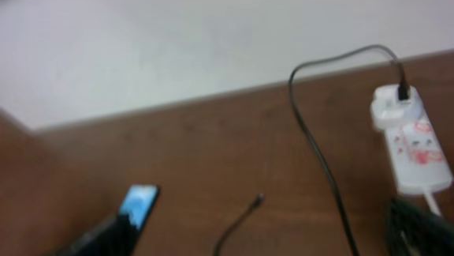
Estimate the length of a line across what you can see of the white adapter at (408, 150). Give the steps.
Physical size ~ 7.3 cm
Opposite edges: (390, 158), (436, 139)
Apparent size = sqrt((436 - 390)**2 + (158 - 139)**2) = 50 px
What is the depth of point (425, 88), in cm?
46.5
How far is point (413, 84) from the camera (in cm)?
47.9
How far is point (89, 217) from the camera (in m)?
0.524
